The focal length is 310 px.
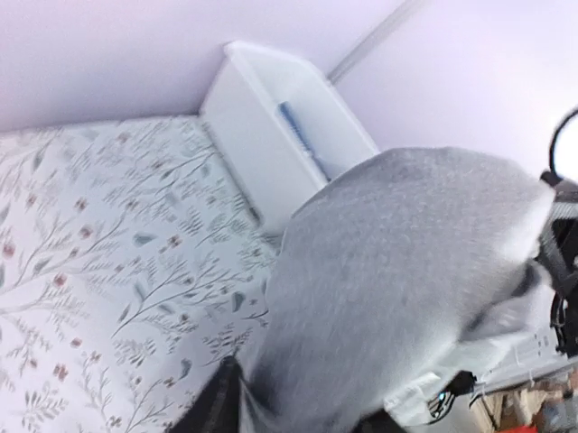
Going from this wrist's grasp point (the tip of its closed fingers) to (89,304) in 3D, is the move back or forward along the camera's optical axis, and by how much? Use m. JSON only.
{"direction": "forward", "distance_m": 0.202}

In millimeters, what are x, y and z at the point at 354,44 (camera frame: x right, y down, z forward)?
(173, -427, 691)

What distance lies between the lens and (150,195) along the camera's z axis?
42.7 cm

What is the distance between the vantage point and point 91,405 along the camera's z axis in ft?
0.778

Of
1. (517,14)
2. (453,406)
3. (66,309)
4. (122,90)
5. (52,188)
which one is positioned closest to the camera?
(66,309)

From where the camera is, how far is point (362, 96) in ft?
2.486

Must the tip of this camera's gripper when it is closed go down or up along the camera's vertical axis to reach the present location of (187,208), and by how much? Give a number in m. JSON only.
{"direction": "up", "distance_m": 0.057}

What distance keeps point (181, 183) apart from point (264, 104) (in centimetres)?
18.2

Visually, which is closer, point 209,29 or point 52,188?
point 52,188

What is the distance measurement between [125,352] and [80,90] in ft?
1.190

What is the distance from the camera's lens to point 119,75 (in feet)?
1.264

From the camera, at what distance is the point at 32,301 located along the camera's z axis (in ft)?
0.821

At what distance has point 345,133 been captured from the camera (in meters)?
0.645

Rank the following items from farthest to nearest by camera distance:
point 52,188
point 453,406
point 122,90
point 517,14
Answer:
point 453,406 → point 517,14 → point 122,90 → point 52,188

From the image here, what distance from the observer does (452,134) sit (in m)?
0.645

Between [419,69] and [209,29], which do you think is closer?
[209,29]

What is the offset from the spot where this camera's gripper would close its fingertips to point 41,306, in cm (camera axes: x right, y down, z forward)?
(-27.1, 5.2, 16.1)

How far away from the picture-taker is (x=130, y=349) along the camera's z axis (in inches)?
11.85

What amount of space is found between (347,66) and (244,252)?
56.4 centimetres

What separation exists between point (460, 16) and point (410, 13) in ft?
0.413

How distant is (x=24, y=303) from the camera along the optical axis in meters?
0.243

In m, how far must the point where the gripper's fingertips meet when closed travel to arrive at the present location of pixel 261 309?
0.370

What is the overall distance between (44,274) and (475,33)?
0.911 m

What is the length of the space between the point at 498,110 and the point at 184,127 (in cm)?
68.2

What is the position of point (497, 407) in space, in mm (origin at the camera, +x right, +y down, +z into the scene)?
(787, 728, 800)

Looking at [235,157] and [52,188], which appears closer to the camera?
[52,188]

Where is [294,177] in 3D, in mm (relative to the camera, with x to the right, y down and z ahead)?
(12, -51, 442)
